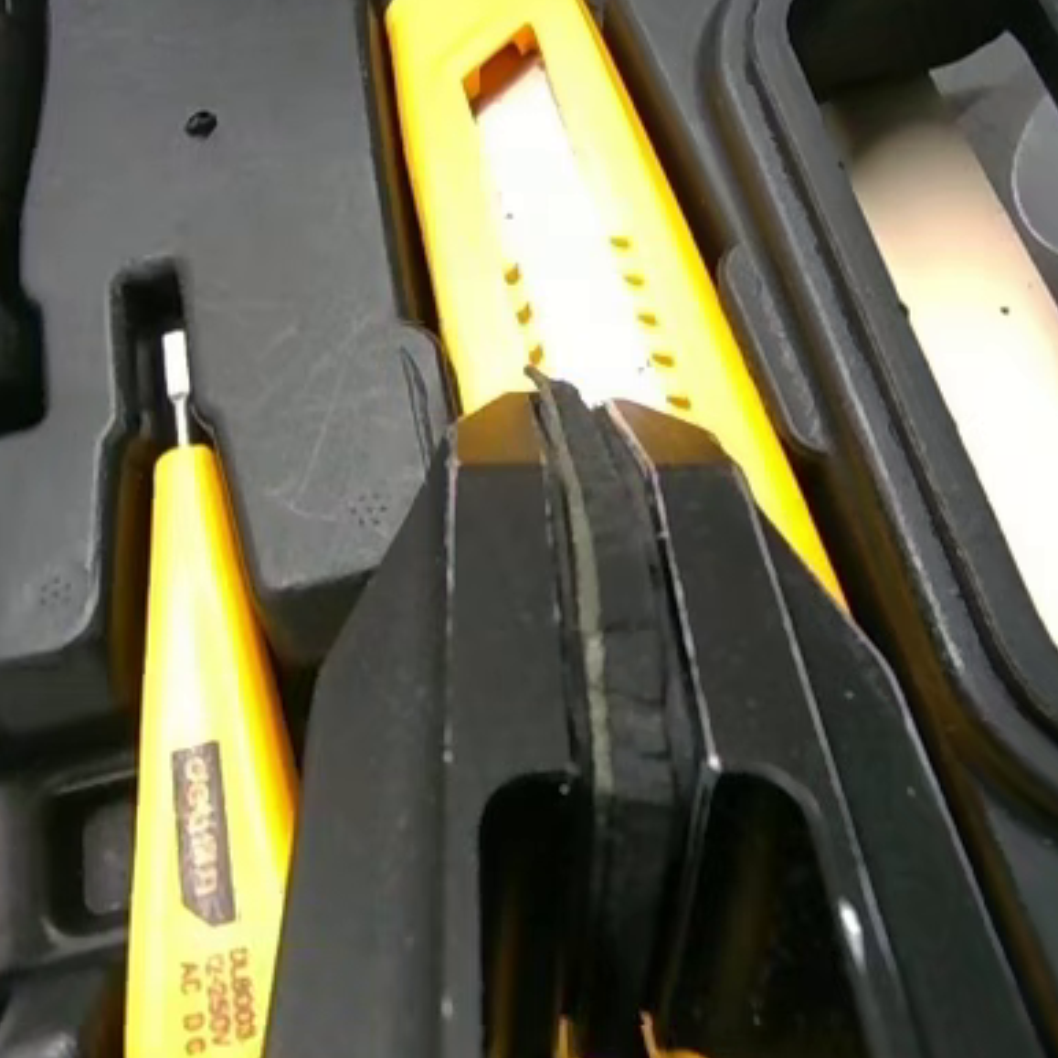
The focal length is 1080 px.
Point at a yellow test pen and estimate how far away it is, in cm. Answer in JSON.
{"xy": [220, 733], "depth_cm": 9.7}
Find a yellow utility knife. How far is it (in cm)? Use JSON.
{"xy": [546, 209], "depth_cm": 11.3}
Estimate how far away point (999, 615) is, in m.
0.08
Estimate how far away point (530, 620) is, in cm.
6.4
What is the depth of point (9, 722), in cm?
10.3
